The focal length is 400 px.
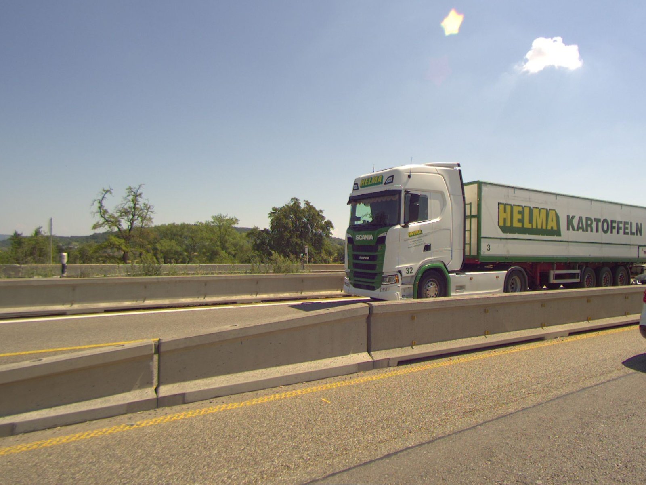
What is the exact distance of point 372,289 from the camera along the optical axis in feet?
37.2

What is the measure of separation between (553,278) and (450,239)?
8.66 metres

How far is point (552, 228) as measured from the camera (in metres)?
13.5

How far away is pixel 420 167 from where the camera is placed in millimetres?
10720

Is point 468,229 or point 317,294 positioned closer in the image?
point 468,229

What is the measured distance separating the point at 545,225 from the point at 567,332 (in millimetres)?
7274

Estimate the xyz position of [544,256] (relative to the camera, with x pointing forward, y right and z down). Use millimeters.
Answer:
(13306, 7668, 454)

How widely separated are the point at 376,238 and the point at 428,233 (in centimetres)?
152

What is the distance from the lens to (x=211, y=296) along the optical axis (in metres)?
11.2

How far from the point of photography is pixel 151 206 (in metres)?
46.7

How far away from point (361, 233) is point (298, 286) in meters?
2.57

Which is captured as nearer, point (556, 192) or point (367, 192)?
point (367, 192)

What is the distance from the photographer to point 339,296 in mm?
13019

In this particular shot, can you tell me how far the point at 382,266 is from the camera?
11283 millimetres

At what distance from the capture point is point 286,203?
6464 centimetres

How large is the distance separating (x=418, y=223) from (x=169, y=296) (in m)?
6.82

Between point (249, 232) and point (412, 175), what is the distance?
57.3m

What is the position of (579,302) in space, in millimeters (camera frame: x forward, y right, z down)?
(7425, 4968, 1107)

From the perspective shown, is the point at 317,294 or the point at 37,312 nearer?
the point at 37,312

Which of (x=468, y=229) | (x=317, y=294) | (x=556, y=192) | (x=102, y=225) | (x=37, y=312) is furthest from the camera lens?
(x=102, y=225)

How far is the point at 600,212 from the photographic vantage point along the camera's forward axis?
1514 cm

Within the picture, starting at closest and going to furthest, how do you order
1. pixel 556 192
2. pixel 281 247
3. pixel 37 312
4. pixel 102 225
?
pixel 37 312
pixel 556 192
pixel 102 225
pixel 281 247

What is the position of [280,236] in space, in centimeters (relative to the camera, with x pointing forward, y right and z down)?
(5974, -631, -87)
